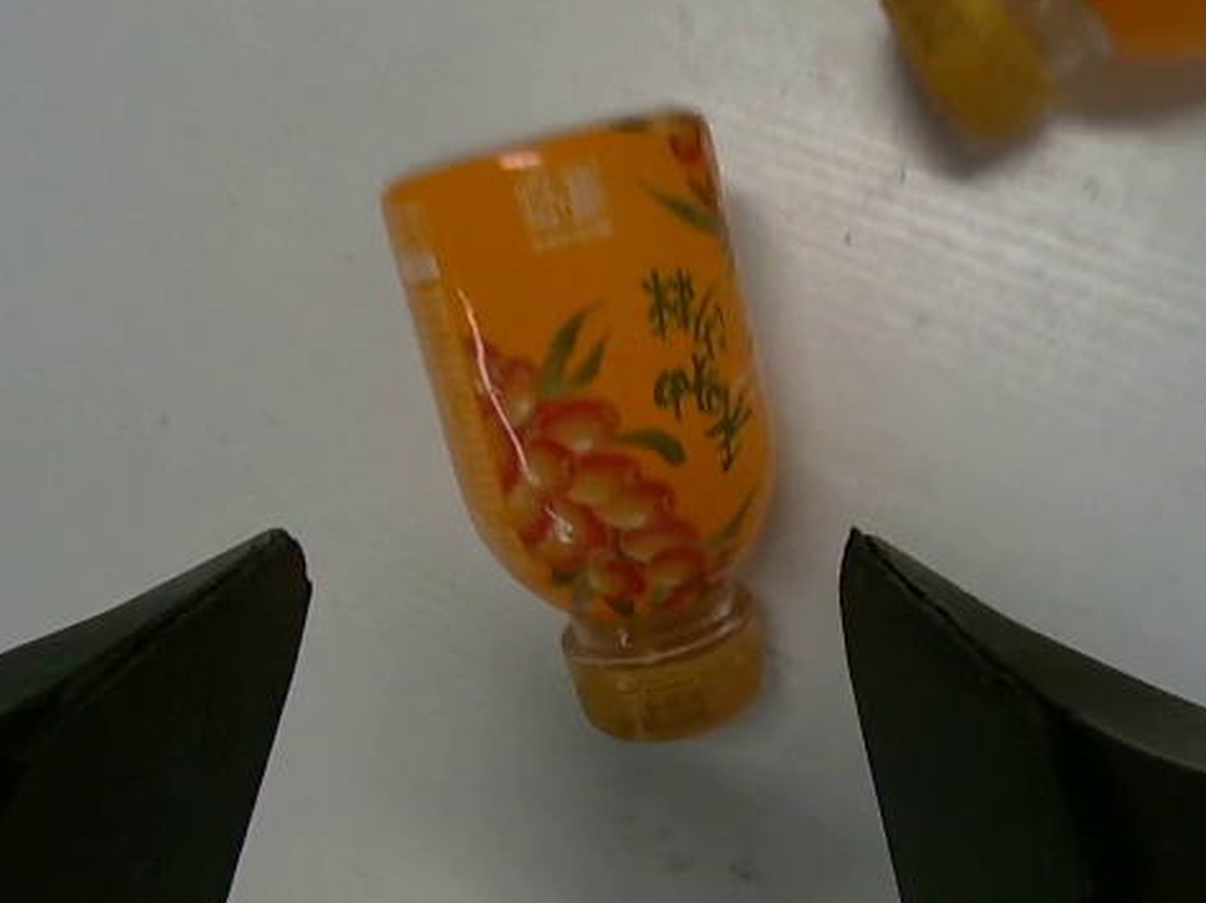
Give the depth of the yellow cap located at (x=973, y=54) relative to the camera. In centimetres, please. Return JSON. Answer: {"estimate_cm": 17.6}
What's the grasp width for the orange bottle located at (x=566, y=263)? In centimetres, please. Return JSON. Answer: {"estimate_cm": 5.7}
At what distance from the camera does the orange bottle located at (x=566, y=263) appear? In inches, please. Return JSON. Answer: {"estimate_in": 6.4}
